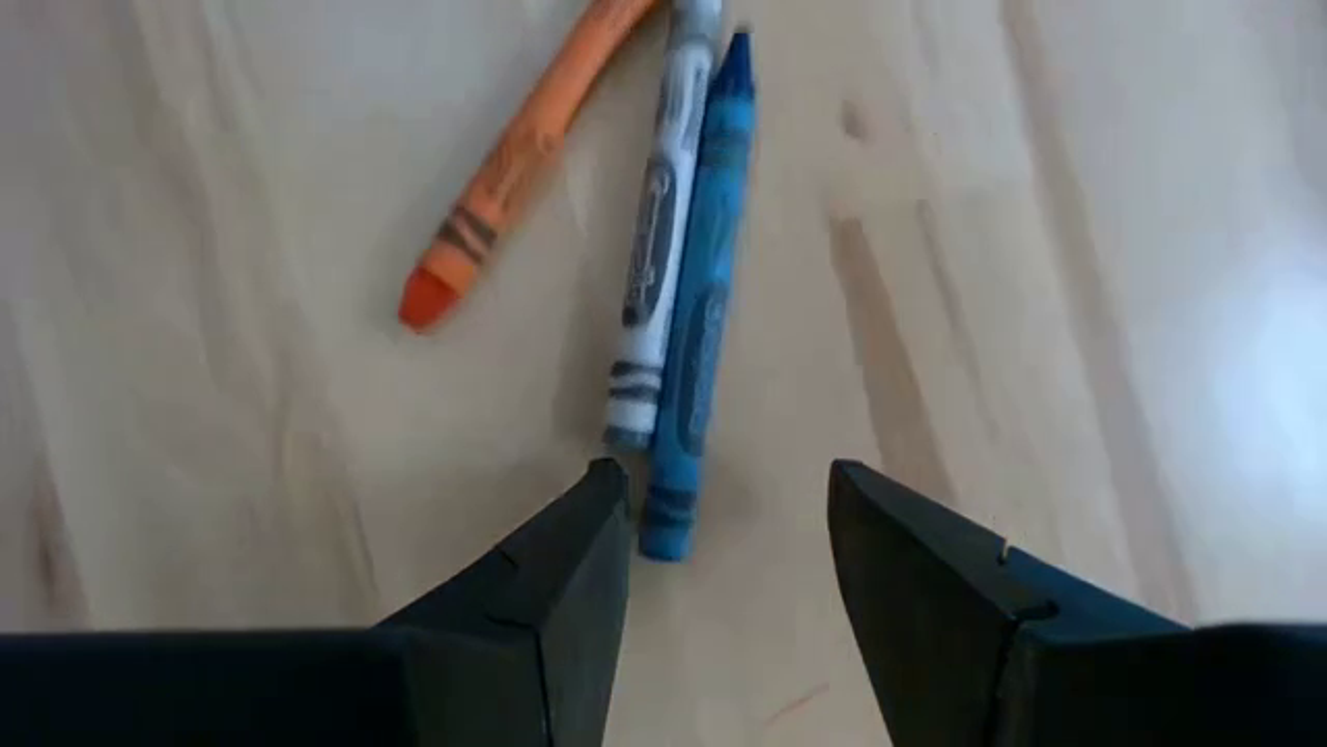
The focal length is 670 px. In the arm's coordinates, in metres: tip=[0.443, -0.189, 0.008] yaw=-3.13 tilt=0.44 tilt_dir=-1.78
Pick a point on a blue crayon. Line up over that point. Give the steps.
Blue crayon: at (730, 111)
Going straight down, the gripper lands at: (731, 482)
Gap right in the image ≈ -0.002 m
Gap up in the image ≈ 0.062 m
Image right, in the arm's axes = (cos(yaw), sin(yaw)) = (cos(-3.13), sin(-3.13)) = (-1.000, -0.012)
Image up, in the arm's axes = (-sin(yaw), cos(yaw)) = (0.012, -1.000)
Move = gap right · image right + gap up · image up = -0.002 · (-1.000, -0.012) + 0.062 · (0.012, -1.000) = (0.003, -0.062) m
Target = tip + move = (0.443, -0.189) + (0.003, -0.062) = (0.446, -0.251) m
Distance to move = √(0.003² + (-0.062)²) = 0.062 m
Lined up before moving (within 0.02 m)? 0.062 ≥ 0.02, so no
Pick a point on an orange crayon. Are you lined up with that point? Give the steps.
Orange crayon: at (486, 210)
Going straight down, the gripper lands at: (731, 482)
Gap right in the image ≈ -0.042 m
Gap up in the image ≈ 0.043 m
Image right, in the arm's axes = (cos(yaw), sin(yaw)) = (cos(-3.13), sin(-3.13)) = (-1.000, -0.012)
Image up, in the arm's axes = (-sin(yaw), cos(yaw)) = (0.012, -1.000)
Move = gap right · image right + gap up · image up = -0.042 · (-1.000, -0.012) + 0.043 · (0.012, -1.000) = (0.043, -0.042) m
Target = tip + move = (0.443, -0.189) + (0.043, -0.042) = (0.486, -0.231) m
Distance to move = √(0.043² + (-0.042)²) = 0.060 m
Lined up (within 0.02 m)? 0.060 ≥ 0.02, so no
